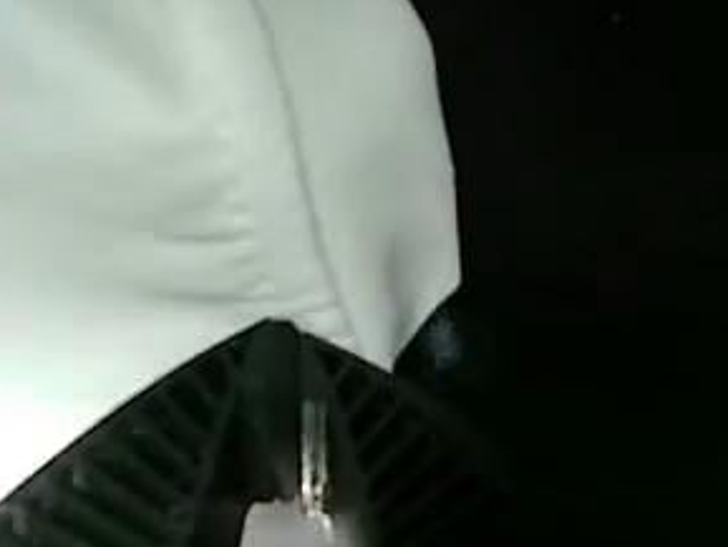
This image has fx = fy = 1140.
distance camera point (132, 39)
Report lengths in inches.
5.0
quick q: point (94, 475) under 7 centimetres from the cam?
no
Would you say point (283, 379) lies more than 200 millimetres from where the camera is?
no
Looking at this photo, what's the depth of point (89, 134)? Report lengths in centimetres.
12.9
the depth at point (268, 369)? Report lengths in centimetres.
12.6
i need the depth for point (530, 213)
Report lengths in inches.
5.6
